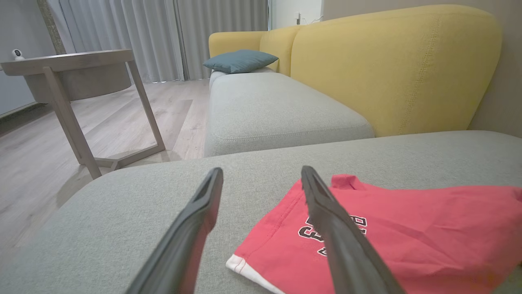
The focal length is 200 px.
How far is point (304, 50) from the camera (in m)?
1.252
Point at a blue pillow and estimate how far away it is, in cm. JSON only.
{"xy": [240, 61], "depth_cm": 156.6}
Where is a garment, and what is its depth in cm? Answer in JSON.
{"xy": [408, 229], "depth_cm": 17.7}
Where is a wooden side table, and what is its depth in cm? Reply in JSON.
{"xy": [73, 73], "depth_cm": 68.3}
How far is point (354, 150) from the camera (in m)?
0.415
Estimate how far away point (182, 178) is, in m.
0.351
